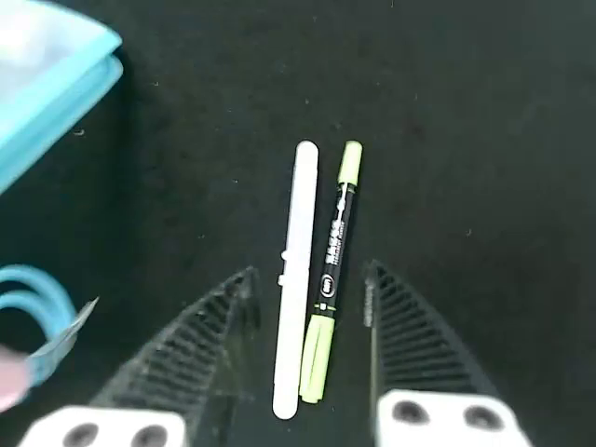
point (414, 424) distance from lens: 7.6 cm.
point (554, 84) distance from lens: 28.3 cm.
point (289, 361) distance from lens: 21.5 cm.
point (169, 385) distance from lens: 8.7 cm.
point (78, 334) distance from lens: 20.7 cm.
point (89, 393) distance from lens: 20.2 cm.
